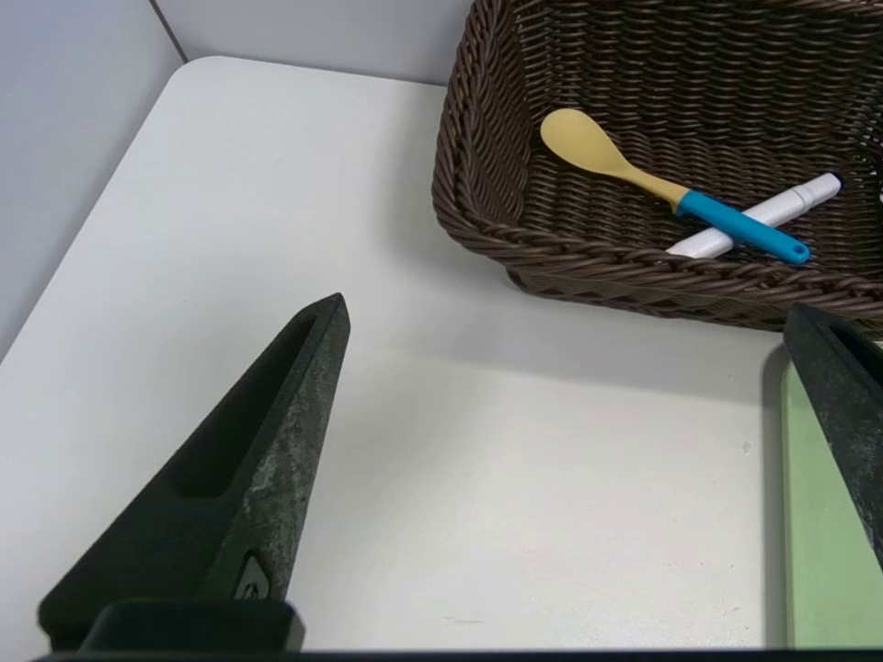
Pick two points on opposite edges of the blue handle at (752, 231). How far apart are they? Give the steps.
True size: about 7.7 cm
Edge pixels: (680, 199), (808, 256)
Size in the image = sqrt((808 - 680)^2 + (256 - 199)^2) = 140 px
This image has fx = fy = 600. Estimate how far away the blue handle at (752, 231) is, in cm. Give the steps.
Depth = focal length * true size / size in the image = 600 * 7.7 / 140 = 33.0 cm
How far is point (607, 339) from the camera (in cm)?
34.1
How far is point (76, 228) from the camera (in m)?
0.367
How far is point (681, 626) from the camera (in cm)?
27.6
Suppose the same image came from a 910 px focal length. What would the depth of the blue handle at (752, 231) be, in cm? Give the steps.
Depth = focal length * true size / size in the image = 910 * 7.7 / 140 = 50.0 cm
